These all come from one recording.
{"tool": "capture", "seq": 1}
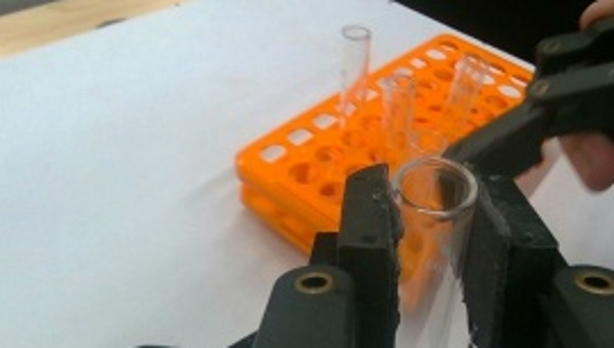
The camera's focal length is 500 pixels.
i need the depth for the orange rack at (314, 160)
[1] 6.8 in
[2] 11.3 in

2

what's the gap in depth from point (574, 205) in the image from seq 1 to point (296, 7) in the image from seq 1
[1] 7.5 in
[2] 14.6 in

1

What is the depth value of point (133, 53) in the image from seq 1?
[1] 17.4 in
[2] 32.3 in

1

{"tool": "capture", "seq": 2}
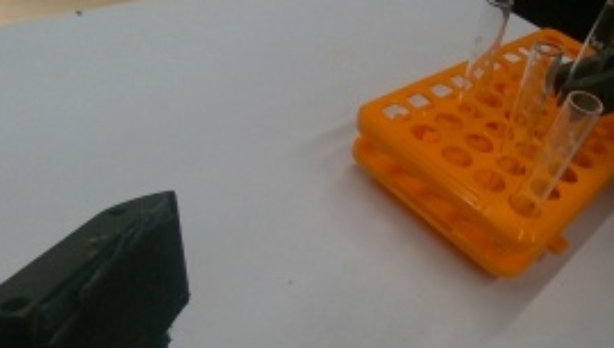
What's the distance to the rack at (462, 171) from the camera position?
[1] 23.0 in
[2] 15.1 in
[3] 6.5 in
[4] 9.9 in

4

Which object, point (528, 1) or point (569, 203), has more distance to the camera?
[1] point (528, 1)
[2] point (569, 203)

1

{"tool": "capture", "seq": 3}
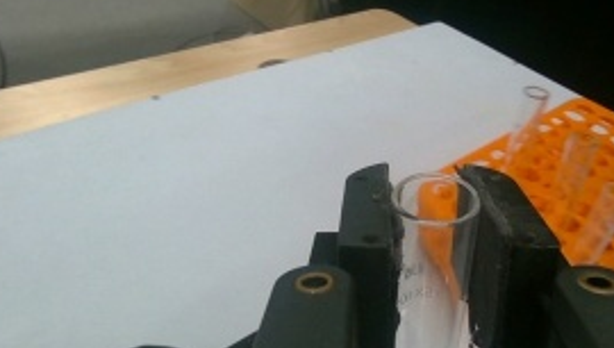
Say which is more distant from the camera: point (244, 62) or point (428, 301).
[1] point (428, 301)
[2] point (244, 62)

2

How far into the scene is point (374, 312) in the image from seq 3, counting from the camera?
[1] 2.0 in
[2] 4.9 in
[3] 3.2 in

3

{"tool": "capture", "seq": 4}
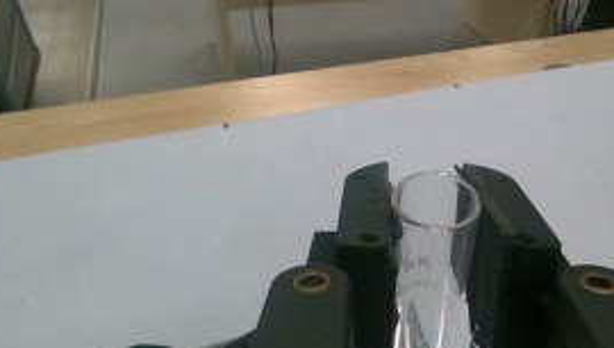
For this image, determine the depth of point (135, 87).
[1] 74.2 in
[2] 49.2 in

1

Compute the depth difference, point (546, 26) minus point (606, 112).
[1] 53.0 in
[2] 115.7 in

1

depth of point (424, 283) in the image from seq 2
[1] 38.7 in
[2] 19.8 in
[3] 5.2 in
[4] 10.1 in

4

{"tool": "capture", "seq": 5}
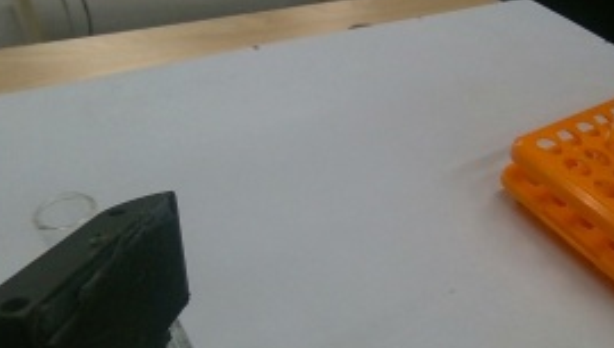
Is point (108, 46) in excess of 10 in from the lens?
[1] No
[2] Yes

2

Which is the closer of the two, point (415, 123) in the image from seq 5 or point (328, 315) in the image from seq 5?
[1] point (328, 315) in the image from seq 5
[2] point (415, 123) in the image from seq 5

1

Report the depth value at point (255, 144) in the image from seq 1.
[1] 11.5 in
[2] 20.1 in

1

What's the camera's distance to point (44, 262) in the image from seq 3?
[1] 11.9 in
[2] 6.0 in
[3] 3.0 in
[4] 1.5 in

1

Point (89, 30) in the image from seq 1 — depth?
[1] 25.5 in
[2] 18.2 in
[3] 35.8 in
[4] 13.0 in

2

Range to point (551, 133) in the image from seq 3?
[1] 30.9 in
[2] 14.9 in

2

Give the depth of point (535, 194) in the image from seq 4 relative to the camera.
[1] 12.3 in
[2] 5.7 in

1

